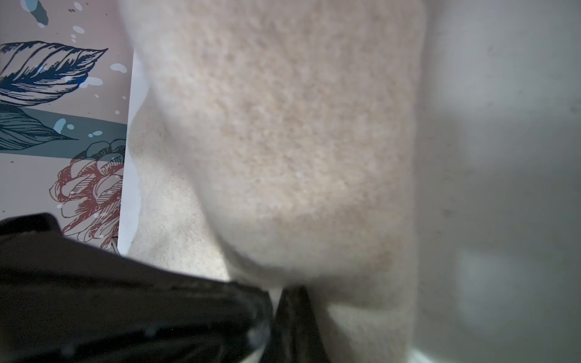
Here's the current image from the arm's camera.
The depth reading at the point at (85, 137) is 43.3 centimeters.
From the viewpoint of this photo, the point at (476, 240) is 7.6 centimeters away.
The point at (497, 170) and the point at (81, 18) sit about 62.9 centimeters from each other.
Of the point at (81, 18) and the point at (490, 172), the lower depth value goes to the point at (490, 172).
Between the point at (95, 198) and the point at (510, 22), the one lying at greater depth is the point at (95, 198).
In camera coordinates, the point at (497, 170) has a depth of 7.3 centimeters.
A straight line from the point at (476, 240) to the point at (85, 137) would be 62.7 centimeters long.
